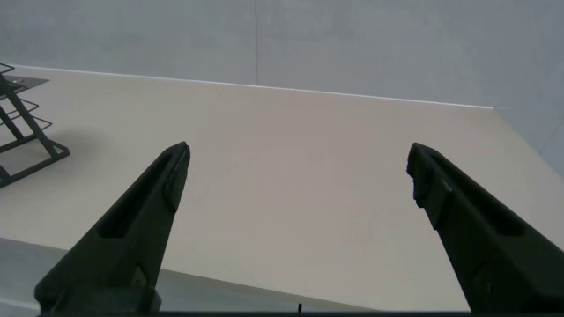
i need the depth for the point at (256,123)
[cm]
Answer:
57.0
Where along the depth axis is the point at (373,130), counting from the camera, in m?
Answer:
0.571
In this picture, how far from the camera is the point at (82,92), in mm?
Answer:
669
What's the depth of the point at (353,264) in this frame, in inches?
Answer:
13.5
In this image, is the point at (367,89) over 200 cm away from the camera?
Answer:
no
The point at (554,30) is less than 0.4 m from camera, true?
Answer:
no
